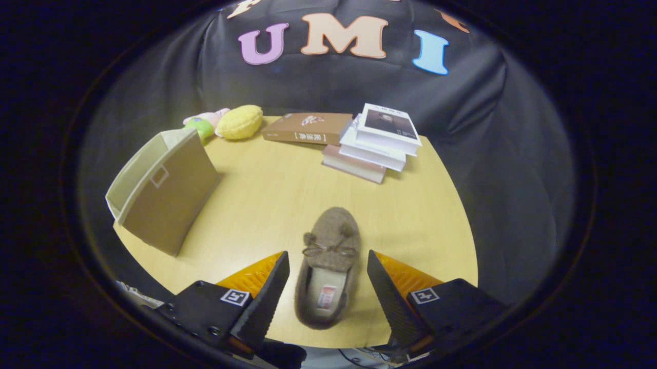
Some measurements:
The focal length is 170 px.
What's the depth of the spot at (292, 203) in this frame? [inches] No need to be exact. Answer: 14 in.
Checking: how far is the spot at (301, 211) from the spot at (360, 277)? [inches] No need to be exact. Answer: 8 in.
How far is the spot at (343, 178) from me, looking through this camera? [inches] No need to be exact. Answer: 16 in.
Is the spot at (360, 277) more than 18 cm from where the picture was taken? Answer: Yes.
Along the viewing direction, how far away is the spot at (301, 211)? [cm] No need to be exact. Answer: 35 cm.
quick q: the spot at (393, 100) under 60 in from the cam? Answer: Yes.
